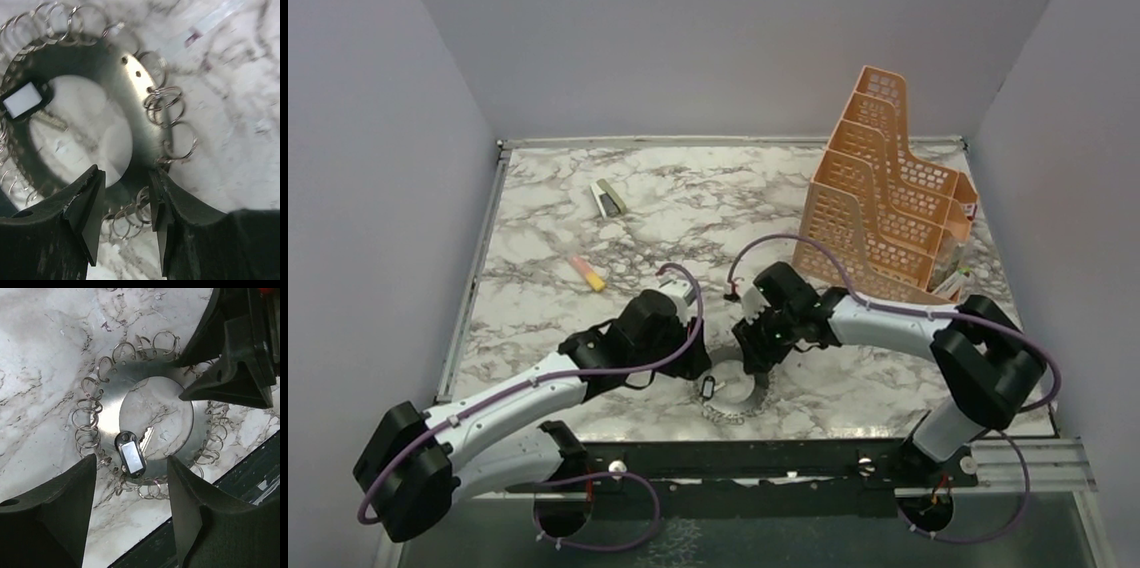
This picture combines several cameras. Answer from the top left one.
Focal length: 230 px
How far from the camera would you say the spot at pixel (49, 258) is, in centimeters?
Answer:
The distance between the lens and the spot at pixel (49, 258) is 6.0 centimetres.
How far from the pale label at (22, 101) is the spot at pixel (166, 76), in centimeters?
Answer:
As the crow flies, the spot at pixel (166, 76) to the pale label at (22, 101) is 11.0 centimetres.
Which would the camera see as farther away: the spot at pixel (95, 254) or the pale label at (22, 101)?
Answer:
Comparing how far the spot at pixel (95, 254) and the pale label at (22, 101) are from the camera, the farther is the pale label at (22, 101).
